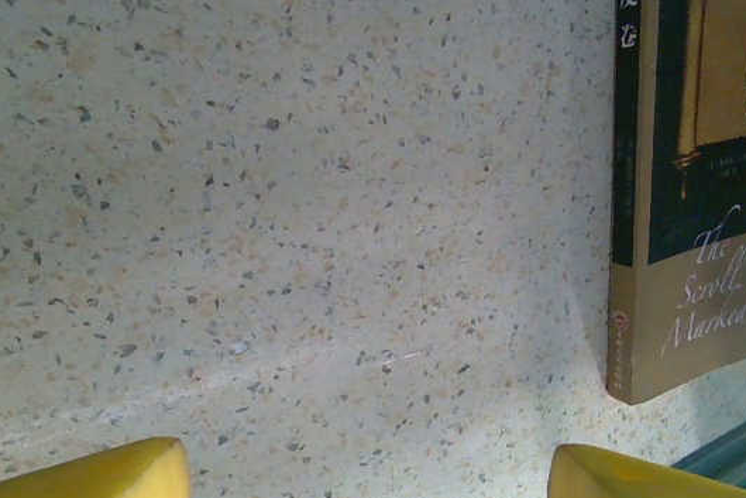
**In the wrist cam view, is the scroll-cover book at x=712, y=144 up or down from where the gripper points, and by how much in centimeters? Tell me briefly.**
The scroll-cover book at x=712, y=144 is 1.7 cm up.

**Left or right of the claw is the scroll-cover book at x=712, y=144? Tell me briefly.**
Pretty sure it's right.

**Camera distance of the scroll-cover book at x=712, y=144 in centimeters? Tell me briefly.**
22.2 cm or so.

